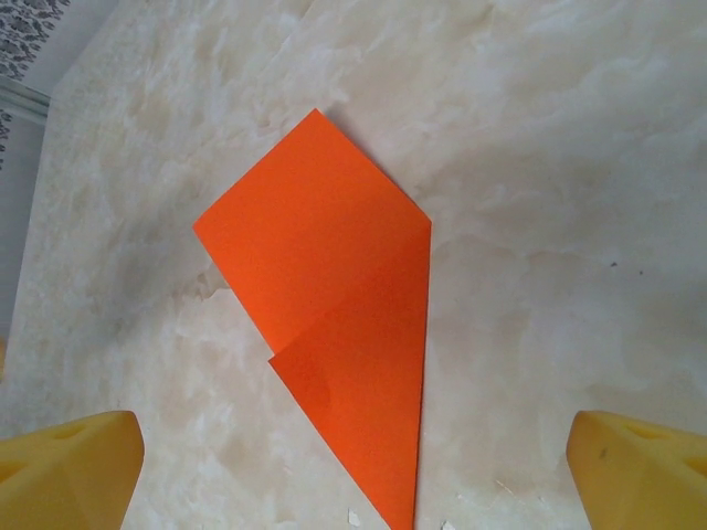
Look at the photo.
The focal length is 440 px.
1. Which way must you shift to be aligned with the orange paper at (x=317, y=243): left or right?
left
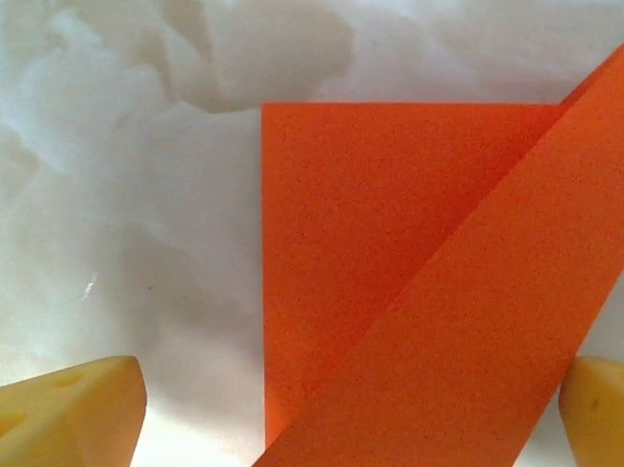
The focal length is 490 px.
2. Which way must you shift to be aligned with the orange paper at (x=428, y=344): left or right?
right
